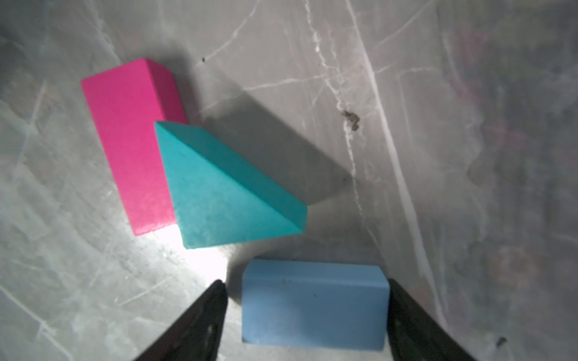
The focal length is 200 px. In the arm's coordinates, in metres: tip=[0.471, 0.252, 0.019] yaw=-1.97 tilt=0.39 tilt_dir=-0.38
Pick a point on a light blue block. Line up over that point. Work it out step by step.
Light blue block: at (312, 306)
Going straight down, the gripper lands at: (303, 295)
Error right in the picture ≈ 0.003 m
Error up in the picture ≈ 0.005 m, after correcting for the viewing angle (in raw pixels, the point is below the landing spot)
Picture right, in the arm's axes = (cos(yaw), sin(yaw)) = (cos(-1.97), sin(-1.97)) = (-0.389, -0.921)
Picture up, in the arm's axes = (-sin(yaw), cos(yaw)) = (0.921, -0.389)
Move = error right × picture right + error up × picture up = 0.003 × (-0.389, -0.921) + 0.005 × (0.921, -0.389) = (0.003, -0.005) m
Target = tip + move = (0.471, 0.252) + (0.003, -0.005) = (0.474, 0.247) m
Length of the move = √(0.003² + (-0.005)²) = 0.006 m
Already lined up (within 0.02 m)? 0.006 < 0.02, so yes
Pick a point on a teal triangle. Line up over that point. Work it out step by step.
Teal triangle: at (225, 194)
Going straight down, the gripper lands at: (303, 295)
Error right in the picture ≈ -0.027 m
Error up in the picture ≈ 0.047 m
Picture right, in the arm's axes = (cos(yaw), sin(yaw)) = (cos(-1.97), sin(-1.97)) = (-0.389, -0.921)
Picture up, in the arm's axes = (-sin(yaw), cos(yaw)) = (0.921, -0.389)
Move = error right × picture right + error up × picture up = -0.027 × (-0.389, -0.921) + 0.047 × (0.921, -0.389) = (0.054, 0.007) m
Target = tip + move = (0.471, 0.252) + (0.054, 0.007) = (0.525, 0.259) m
Length of the move = √(0.054² + 0.007²) = 0.054 m
Already lined up (within 0.02 m)? 0.054 ≥ 0.02, so no
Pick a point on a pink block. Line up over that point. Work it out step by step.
Pink block: at (130, 146)
Going straight down, the gripper lands at: (303, 295)
Error right in the picture ≈ -0.065 m
Error up in the picture ≈ 0.062 m
Picture right, in the arm's axes = (cos(yaw), sin(yaw)) = (cos(-1.97), sin(-1.97)) = (-0.389, -0.921)
Picture up, in the arm's axes = (-sin(yaw), cos(yaw)) = (0.921, -0.389)
Move = error right × picture right + error up × picture up = -0.065 × (-0.389, -0.921) + 0.062 × (0.921, -0.389) = (0.082, 0.036) m
Target = tip + move = (0.471, 0.252) + (0.082, 0.036) = (0.553, 0.288) m
Length of the move = √(0.082² + 0.036²) = 0.090 m
Already lined up (within 0.02 m)? 0.090 ≥ 0.02, so no
